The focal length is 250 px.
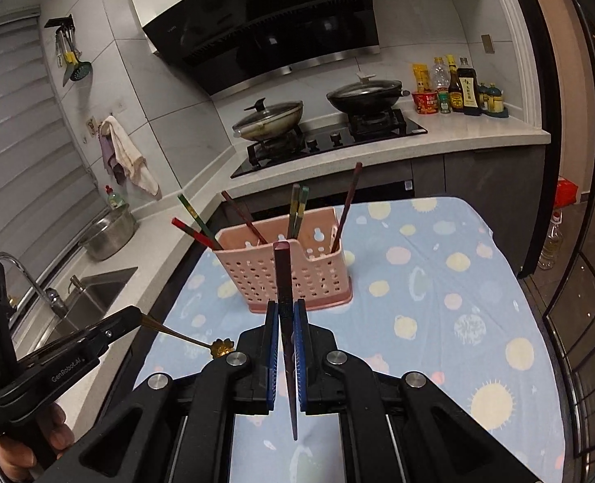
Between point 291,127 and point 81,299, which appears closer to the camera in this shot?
point 81,299

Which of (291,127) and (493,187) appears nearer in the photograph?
(493,187)

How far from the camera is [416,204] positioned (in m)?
0.526

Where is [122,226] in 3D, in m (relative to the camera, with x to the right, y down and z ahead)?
(-0.646, -0.058, 0.784)

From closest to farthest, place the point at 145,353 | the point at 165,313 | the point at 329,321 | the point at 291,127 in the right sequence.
the point at 329,321 → the point at 145,353 → the point at 165,313 → the point at 291,127

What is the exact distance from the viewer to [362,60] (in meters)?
0.989

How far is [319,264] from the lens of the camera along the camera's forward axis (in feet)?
1.153

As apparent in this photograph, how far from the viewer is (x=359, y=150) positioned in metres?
0.764

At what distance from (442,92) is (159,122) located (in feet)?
3.993

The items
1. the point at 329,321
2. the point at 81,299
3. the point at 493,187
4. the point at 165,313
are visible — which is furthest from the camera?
the point at 493,187

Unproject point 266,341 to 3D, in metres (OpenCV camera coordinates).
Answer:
(-0.011, 0.037, 0.088)

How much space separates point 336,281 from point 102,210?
3.739 feet

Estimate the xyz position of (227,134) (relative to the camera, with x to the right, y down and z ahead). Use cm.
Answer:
(-39.1, -60.7, 130.8)

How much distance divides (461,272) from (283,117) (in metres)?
0.823

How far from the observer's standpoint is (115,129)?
0.712 meters

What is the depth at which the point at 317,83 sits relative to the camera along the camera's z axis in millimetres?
1094

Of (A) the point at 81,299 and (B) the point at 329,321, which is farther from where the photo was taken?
(A) the point at 81,299

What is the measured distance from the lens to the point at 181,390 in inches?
2.54

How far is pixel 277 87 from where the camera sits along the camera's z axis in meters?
1.128

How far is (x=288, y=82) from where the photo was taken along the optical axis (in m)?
1.109

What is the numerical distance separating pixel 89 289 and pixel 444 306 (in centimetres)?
101.8

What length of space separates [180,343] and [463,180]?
37.25 inches

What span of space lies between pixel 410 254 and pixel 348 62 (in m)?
1.069
